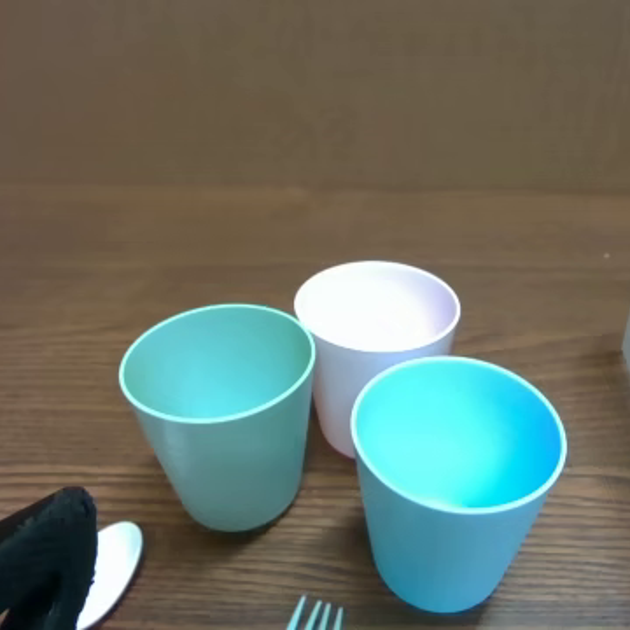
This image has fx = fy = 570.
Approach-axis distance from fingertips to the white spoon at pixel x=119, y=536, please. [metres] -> 0.111 metres
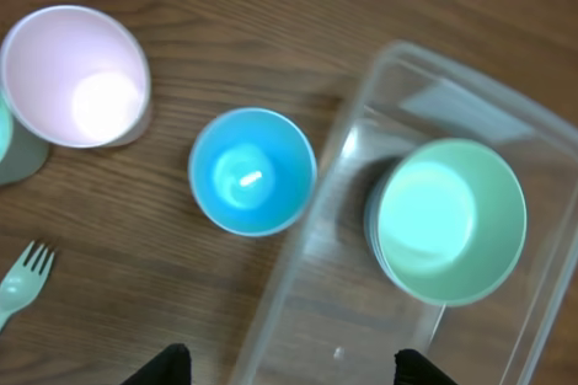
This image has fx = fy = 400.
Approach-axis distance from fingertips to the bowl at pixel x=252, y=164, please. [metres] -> 0.219 metres
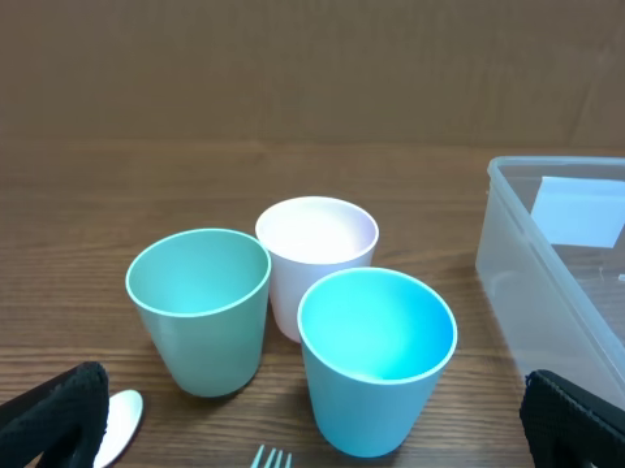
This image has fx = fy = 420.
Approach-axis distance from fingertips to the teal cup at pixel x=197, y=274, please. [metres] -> 0.165 metres
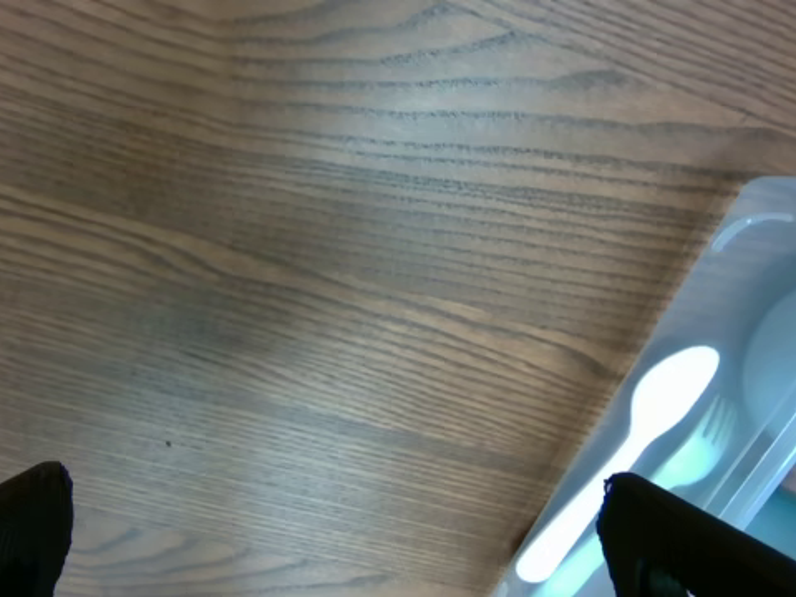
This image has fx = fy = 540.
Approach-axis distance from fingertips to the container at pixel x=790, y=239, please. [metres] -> 0.175 metres
